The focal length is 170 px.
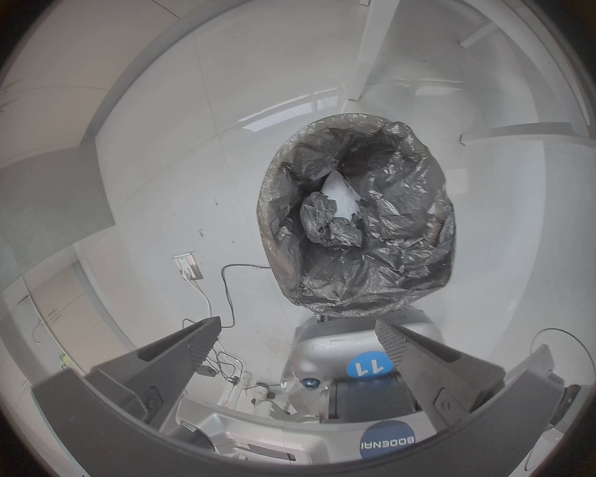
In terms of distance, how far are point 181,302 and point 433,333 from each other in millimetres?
972

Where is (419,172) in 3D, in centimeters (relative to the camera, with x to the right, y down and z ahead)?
(13.8, -7.5, 15.6)

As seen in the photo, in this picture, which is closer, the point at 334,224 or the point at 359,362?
the point at 334,224

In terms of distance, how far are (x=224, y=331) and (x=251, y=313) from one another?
0.815 feet

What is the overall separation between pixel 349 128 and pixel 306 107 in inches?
11.06

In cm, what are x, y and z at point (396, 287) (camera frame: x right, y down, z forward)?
(11.2, 5.4, 16.8)

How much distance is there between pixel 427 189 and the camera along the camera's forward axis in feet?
0.512

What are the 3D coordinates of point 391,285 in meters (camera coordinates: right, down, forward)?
(0.105, 0.053, 0.170)

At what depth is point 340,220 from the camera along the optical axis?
0.782 ft

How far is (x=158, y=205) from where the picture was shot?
50.6 centimetres

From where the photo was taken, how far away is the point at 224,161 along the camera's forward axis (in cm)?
42.2

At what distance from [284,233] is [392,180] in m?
0.155

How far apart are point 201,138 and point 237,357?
3.439 ft

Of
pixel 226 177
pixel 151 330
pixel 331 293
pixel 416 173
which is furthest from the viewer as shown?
pixel 151 330

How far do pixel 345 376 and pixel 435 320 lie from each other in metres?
0.505

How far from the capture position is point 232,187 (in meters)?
0.447

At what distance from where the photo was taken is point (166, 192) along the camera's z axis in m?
0.482

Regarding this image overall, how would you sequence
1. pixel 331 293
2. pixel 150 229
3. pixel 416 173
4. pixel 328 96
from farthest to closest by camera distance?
1. pixel 150 229
2. pixel 328 96
3. pixel 331 293
4. pixel 416 173

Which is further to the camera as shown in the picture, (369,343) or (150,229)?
(150,229)

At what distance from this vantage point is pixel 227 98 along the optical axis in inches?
13.92

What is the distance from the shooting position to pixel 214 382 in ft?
3.303

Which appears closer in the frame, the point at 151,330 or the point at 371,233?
the point at 371,233

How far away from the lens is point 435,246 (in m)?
0.174
